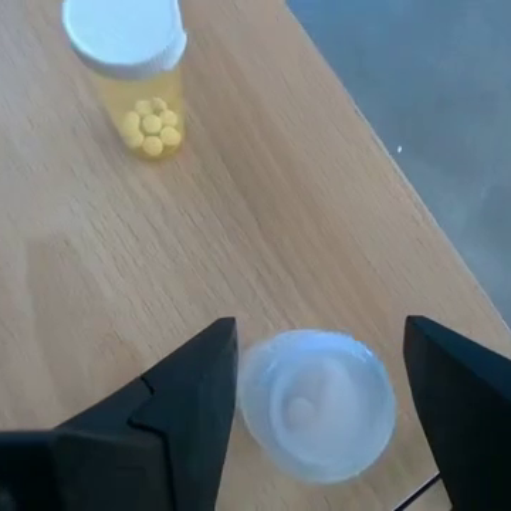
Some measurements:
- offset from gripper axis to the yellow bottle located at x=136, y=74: left 45 mm and up 58 mm
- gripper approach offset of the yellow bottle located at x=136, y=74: 19 mm
